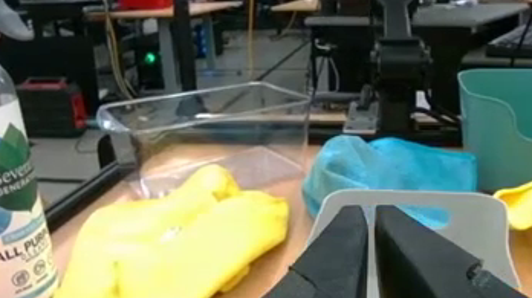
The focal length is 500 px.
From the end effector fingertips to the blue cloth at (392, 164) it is 42.5 cm.
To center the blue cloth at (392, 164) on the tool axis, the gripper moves 6.1 cm to the right and 13.8 cm down.
